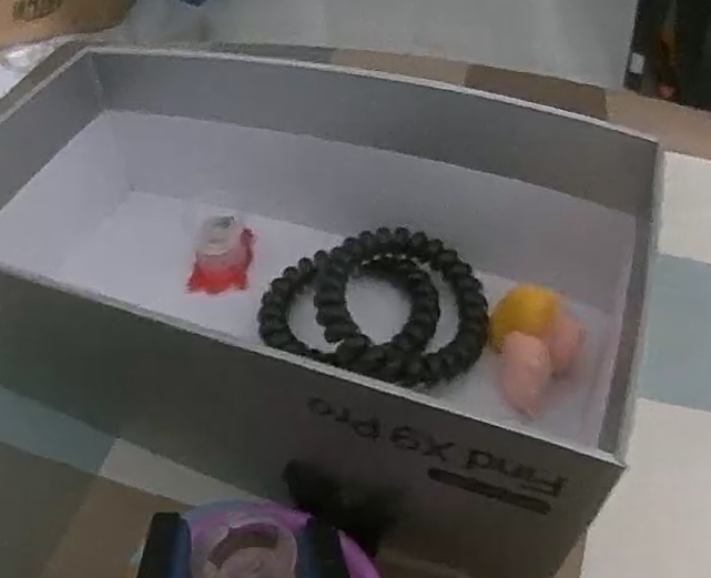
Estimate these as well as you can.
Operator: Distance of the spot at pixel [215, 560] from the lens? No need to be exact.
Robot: 0.13 m
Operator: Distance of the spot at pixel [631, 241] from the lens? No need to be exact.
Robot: 0.18 m
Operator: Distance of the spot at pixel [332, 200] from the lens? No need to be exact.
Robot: 0.22 m
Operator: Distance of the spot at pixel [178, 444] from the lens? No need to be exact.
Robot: 0.16 m
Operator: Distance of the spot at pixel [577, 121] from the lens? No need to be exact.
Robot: 0.17 m
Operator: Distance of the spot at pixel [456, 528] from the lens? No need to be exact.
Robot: 0.13 m
